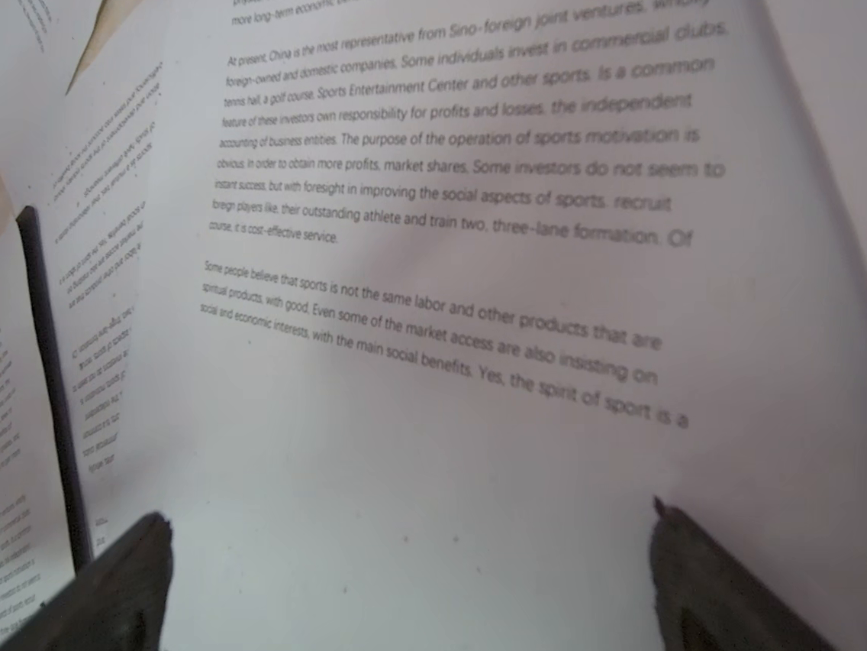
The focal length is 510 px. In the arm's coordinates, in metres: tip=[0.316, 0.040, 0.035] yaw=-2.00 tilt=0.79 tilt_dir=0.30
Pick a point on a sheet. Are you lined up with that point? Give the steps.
Sheet: pixel (502, 289)
Going straight down, the gripper lands at: (472, 495)
Gap right in the image: about 0.009 m
Gap up in the image: about 0.044 m
Image right, in the arm's axes = (cos(yaw), sin(yaw)) = (cos(-2.00), sin(-2.00)) = (-0.416, -0.909)
Image up, in the arm's axes = (-sin(yaw), cos(yaw)) = (0.909, -0.416)
Move = gap right * image right + gap up * image up = 0.009 * (-0.416, -0.909) + 0.044 * (0.909, -0.416) = (0.036, -0.026) m
Goal = tip + move = (0.316, 0.040) + (0.036, -0.026) = (0.352, 0.014) m
Distance to move = sqrt(0.036^2 + (-0.026)^2) = 0.044 m
Lined up (within 0.02 m)? 0.044 >= 0.02, so no
